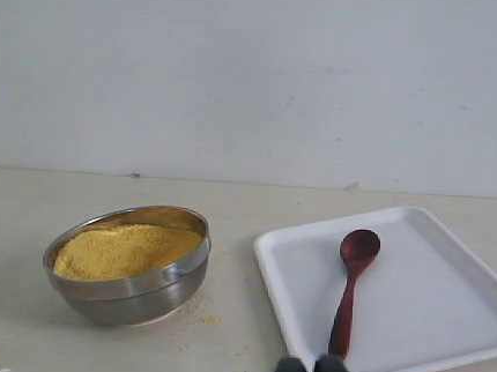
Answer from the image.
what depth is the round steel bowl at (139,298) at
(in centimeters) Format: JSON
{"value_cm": 45.6}
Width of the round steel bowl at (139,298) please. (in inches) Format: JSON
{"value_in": 4.9}
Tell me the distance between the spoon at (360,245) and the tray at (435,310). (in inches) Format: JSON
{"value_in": 4.4}
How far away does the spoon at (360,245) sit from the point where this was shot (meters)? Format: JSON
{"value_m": 0.562}
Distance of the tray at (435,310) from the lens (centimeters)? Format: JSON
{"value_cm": 48.2}
